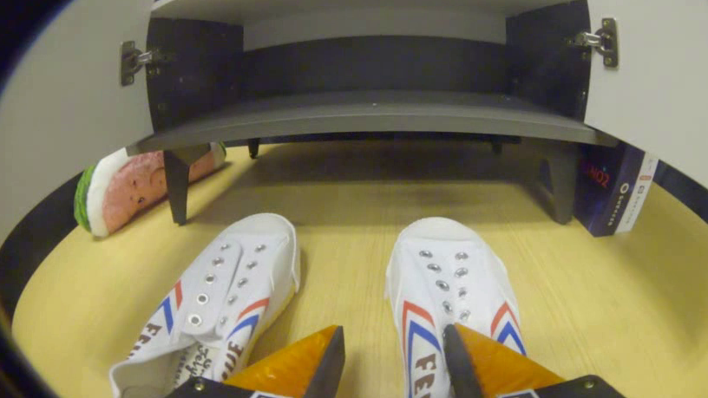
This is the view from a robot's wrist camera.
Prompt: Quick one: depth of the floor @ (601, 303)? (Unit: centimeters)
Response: I'd say 14.7cm.

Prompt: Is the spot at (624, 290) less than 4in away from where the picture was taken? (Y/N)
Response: N

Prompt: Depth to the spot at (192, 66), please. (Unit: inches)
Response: About 12.0in from the camera.

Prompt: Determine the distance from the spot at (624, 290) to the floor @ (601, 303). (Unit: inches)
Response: It comes to 1.6in.

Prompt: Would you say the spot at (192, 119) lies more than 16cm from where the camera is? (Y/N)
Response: Y

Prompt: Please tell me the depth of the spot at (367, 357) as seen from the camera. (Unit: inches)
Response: The depth is 5.9in.

